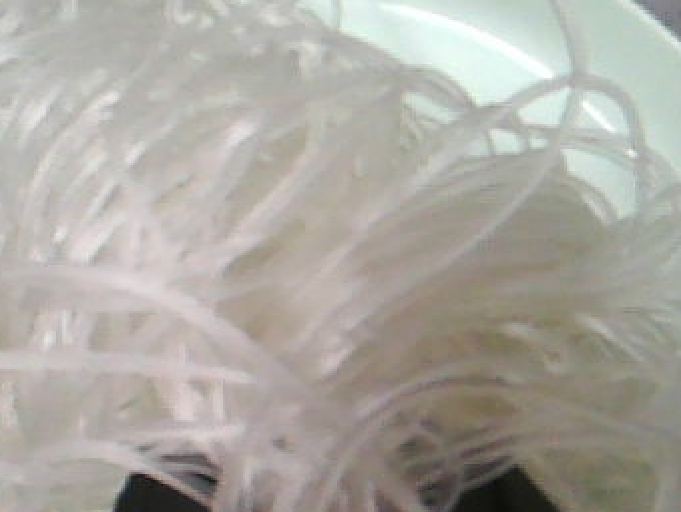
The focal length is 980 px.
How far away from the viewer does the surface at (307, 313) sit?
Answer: The surface at (307, 313) sits about 10.9 centimetres away.
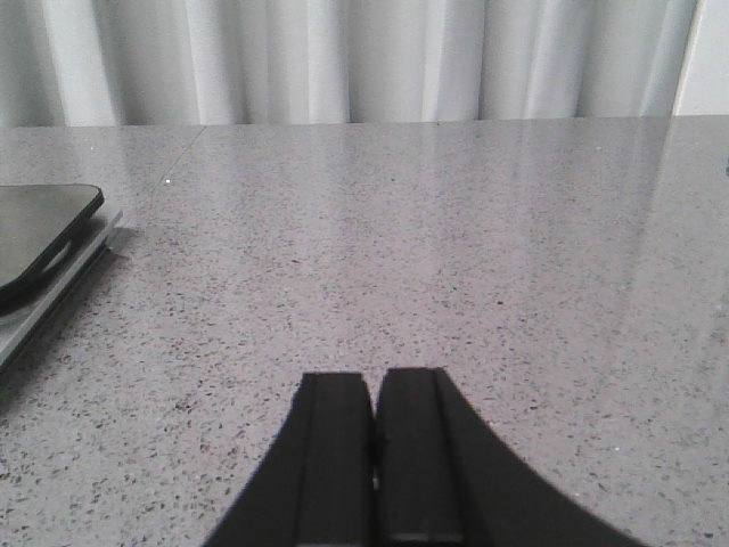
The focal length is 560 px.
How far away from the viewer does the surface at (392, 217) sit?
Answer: The surface at (392, 217) sits about 41.7 centimetres away.
